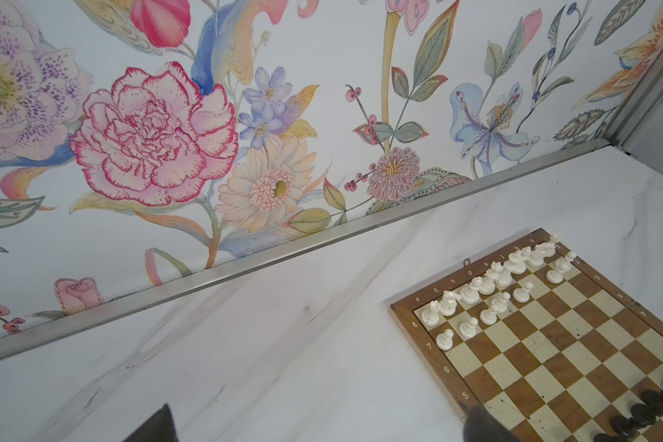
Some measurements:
Question: Scanning the camera image from right to left, does the white plastic pawn at (470, 325) show up earlier than the gripper? Format: JSON
Answer: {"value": "yes"}

Question: Is the white plastic pawn at (470, 325)'s pixel x-coordinate greater than half the image width? Format: JSON
Answer: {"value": "yes"}

